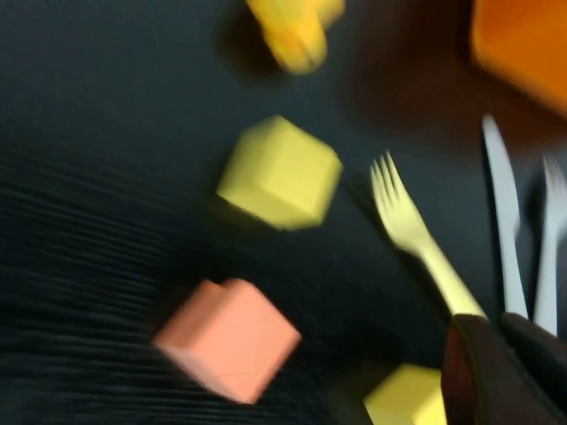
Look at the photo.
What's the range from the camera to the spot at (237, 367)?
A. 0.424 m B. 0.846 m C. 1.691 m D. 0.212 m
D
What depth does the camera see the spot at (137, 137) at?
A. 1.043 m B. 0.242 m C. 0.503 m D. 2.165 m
B
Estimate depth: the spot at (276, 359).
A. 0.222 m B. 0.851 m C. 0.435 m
A
